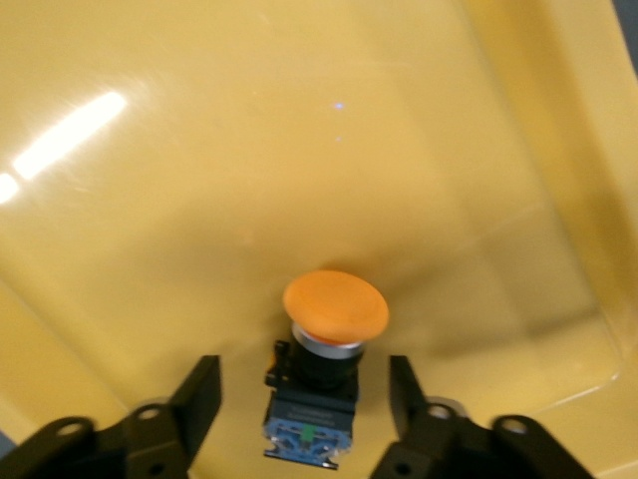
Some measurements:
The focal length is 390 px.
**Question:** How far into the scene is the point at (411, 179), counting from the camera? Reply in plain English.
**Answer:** Along the camera's viewing axis, the point at (411, 179) is 144 millimeters out.

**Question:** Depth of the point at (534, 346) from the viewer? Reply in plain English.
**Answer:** The image puts the point at (534, 346) at a depth of 168 millimeters.

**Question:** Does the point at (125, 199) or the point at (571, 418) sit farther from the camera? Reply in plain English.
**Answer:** Of the point at (125, 199) and the point at (571, 418), the more remote from the camera is the point at (571, 418).

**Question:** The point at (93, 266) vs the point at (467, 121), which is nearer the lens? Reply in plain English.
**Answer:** In this photo, of the point at (93, 266) and the point at (467, 121), the one closer to the camera is the point at (467, 121).

